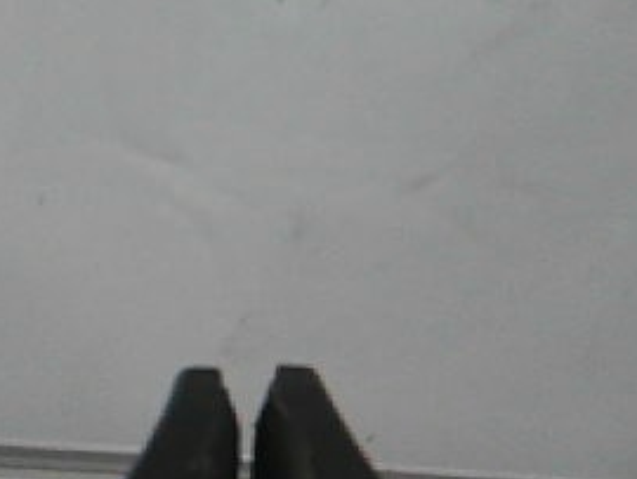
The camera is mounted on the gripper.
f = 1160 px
Q: Of the two, the spot at [388, 397] and the spot at [300, 3], which one is farther back?
A: The spot at [388, 397].
Q: Taking 30 cm as the threshold, is the spot at [444, 55] beyond it from the camera? (Y/N)
A: N.
Q: Guess how far the spot at [355, 178] is from the lens. (in cm)
A: 25.0 cm.
Q: Tell me the distance between the camera and the spot at [102, 322]. (in cm)
A: 26.2 cm.
Q: How much is the distance from the spot at [300, 3] to the spot at [388, 397] in cm?
A: 10.0 cm.
